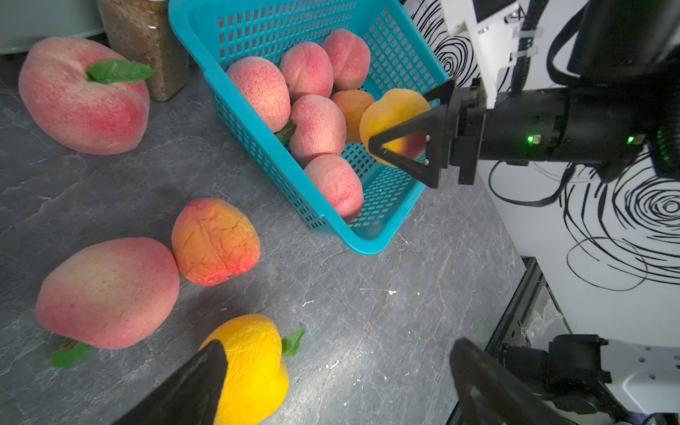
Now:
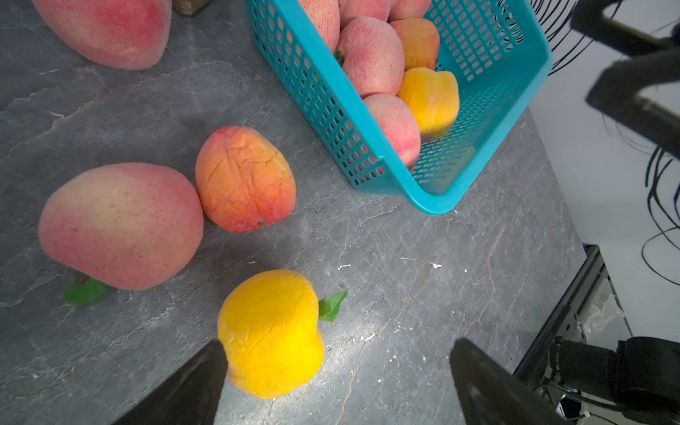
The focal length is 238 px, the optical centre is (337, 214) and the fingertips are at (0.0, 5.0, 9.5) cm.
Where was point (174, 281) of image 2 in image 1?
[153, 334]
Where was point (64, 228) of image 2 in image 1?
[62, 305]
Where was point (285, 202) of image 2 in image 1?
[250, 257]
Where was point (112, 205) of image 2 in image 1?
[104, 281]
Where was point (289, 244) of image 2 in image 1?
[257, 289]
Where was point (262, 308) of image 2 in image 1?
[232, 351]
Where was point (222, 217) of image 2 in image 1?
[195, 276]
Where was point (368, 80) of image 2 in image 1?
[315, 145]
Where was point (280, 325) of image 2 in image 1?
[248, 364]
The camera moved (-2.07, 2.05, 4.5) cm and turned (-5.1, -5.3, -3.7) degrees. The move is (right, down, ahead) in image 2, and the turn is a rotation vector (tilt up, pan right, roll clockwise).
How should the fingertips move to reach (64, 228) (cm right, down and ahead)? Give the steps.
Same point in image 1: (62, 305)
Lens distortion: small
With the camera's turn undone = (62, 305) rotated by (5.1, 5.3, 3.7) degrees = (110, 259)
Disparity in x = 110 - 64 = 46 px
Pixels from centre = 110 - 337 = -227 px
Depth = (focal length · move right - pixels from centre · move ahead) / disparity = (238 · (-2.07) - (-227) · 4.5) / 46 = (-492.66 - (-1021.5)) / 46 = 528.84 / 46 = 11.5 cm
Right of the camera = (x - centre x) · depth / focal length = (64 - 337) · 11.5 / 238 = -13.2 cm
Down from the camera = (y - centre y) · depth / focal length = (228 - 214) · 11.5 / 238 = 0.7 cm
From the fingertips = (right, down, depth) - fingertips = (-13.2, 0.7, 11.5) - (0.0, 5.0, 9.5) = (-13.2, -4.3, 2.0) cm
If I closed now, would that point be between the fingertips? no
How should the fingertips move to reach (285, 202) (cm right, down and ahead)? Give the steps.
Same point in image 1: (250, 257)
Lens distortion: small, but non-square pixels can throw off triangulation
Depth ≈ 17.3 cm
Right of the camera = (x - centre x) · depth / focal length = (285 - 337) · 17.3 / 238 = -3.8 cm
Down from the camera = (y - centre y) · depth / focal length = (202 - 214) · 17.3 / 238 = -0.9 cm
From the fingertips = (right, down, depth) - fingertips = (-3.8, -0.9, 17.3) - (0.0, 5.0, 9.5) = (-3.8, -5.9, 7.8) cm
If I closed now, would that point be between the fingertips? no
